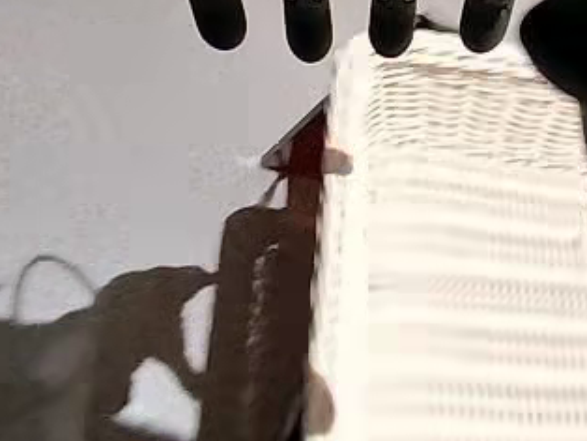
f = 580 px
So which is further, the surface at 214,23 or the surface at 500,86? the surface at 500,86
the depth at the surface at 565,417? 29.7 cm
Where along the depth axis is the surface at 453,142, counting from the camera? 34.6 cm
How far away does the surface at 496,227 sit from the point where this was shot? 33.8 cm
